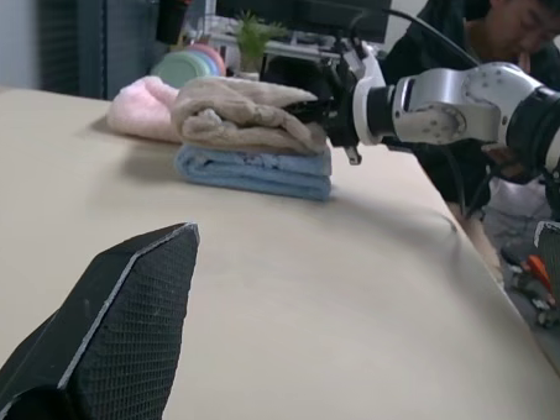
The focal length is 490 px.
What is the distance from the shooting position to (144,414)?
7.5cm

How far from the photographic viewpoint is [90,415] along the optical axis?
62mm

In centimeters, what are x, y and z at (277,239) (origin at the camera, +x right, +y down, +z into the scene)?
(-0.1, 2.3, 39.0)

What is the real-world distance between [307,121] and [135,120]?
224 mm

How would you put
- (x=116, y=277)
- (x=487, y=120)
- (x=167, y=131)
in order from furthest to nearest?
(x=167, y=131) → (x=487, y=120) → (x=116, y=277)

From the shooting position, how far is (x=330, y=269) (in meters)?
0.352

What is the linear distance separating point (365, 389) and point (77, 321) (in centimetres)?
20.3

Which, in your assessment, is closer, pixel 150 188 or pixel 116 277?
pixel 116 277

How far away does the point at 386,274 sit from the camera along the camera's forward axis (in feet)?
1.168

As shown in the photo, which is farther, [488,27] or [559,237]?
[488,27]

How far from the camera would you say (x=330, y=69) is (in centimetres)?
47.4

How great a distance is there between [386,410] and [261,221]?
21.8 centimetres

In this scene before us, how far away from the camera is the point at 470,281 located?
36.0 centimetres

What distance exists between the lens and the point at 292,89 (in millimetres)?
501

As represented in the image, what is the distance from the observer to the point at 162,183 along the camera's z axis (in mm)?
472

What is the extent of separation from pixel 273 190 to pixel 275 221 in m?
0.065

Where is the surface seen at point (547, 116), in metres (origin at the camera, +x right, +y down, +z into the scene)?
(0.202, -0.071, 0.350)
